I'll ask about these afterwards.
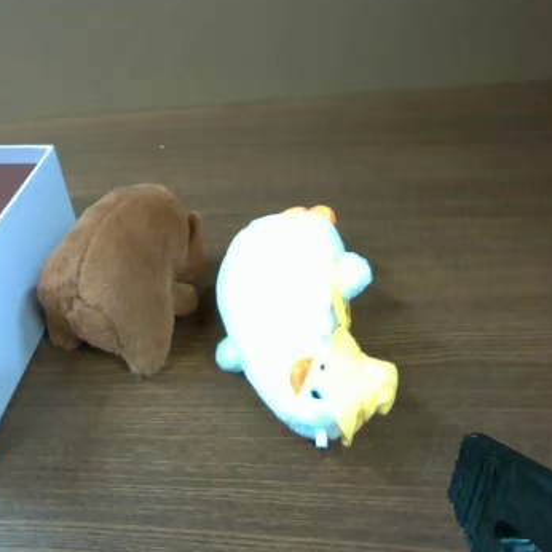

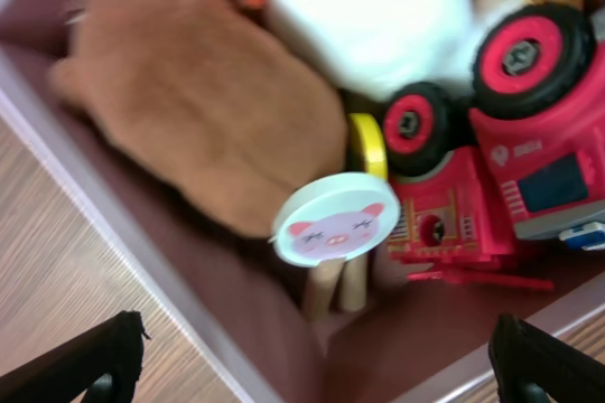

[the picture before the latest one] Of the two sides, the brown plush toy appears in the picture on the left.
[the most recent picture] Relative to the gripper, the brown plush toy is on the left.
